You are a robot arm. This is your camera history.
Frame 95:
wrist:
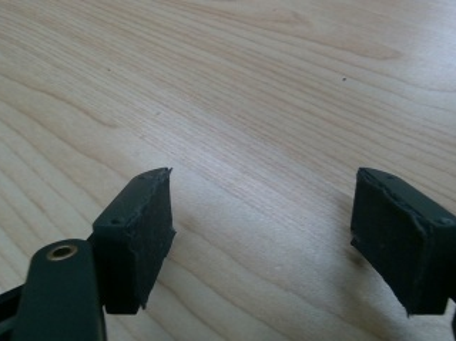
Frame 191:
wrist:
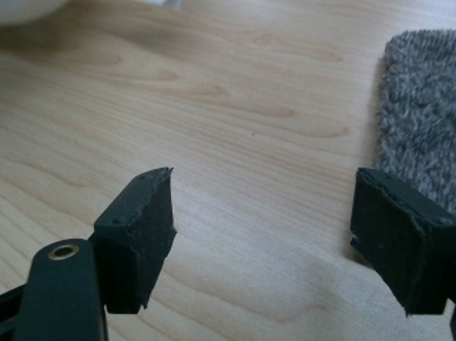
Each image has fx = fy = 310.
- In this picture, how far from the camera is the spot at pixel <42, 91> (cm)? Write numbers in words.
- twenty-two centimetres
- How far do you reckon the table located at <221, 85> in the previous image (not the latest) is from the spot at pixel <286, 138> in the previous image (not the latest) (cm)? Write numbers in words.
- four centimetres
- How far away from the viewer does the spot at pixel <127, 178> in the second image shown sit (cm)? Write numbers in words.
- seventeen centimetres
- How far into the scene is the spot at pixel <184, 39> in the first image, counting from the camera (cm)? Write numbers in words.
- fifteen centimetres
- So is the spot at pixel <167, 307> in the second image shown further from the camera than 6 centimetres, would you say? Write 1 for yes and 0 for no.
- 1
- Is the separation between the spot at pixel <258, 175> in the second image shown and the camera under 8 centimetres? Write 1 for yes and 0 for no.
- 0
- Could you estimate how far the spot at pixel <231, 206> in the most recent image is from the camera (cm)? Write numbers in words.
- sixteen centimetres
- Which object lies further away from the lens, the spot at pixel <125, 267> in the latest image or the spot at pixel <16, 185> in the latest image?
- the spot at pixel <16, 185> in the latest image
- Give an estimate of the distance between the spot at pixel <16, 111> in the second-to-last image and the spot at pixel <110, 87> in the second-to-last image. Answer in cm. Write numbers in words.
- four centimetres
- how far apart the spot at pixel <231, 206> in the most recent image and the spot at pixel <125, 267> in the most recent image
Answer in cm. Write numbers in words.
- ten centimetres
